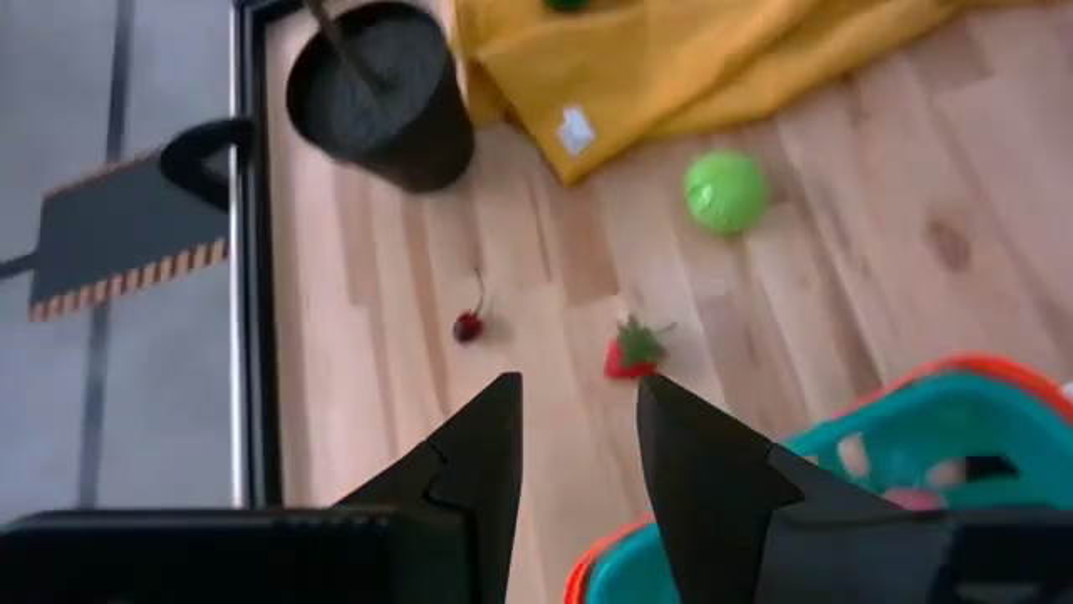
Q: Seen from behind a backlit sign showing this photo, does the green ball at (725, 188) appear to the left or right of the dark cherry at (466, 328)?
A: left
Q: Would light from a torch held at the green ball at (725, 188) have to travel right or left across the picture to reach the dark cherry at (466, 328)?
A: left
